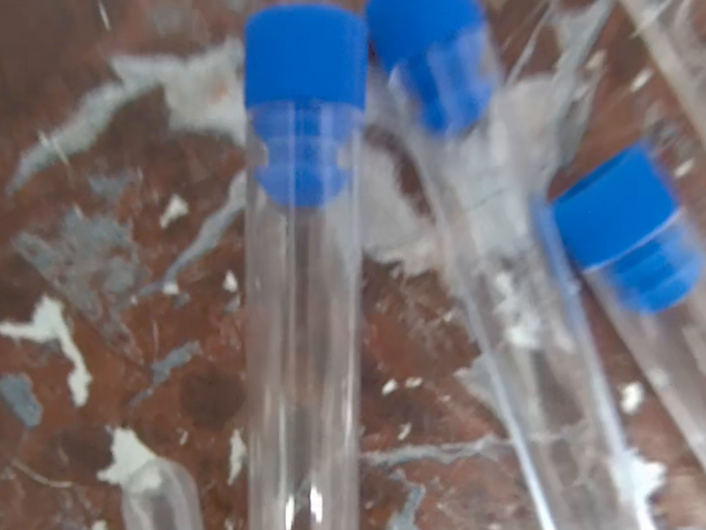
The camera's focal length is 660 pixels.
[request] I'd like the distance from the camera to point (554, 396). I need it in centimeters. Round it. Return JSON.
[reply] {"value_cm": 11}
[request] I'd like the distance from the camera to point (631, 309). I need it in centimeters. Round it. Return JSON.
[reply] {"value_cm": 11}
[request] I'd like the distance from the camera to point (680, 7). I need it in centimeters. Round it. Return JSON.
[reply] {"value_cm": 11}
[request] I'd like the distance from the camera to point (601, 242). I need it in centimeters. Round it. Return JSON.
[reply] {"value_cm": 10}
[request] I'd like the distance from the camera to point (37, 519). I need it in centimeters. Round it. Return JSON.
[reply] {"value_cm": 10}
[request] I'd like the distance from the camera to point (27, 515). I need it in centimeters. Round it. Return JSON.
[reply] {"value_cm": 10}
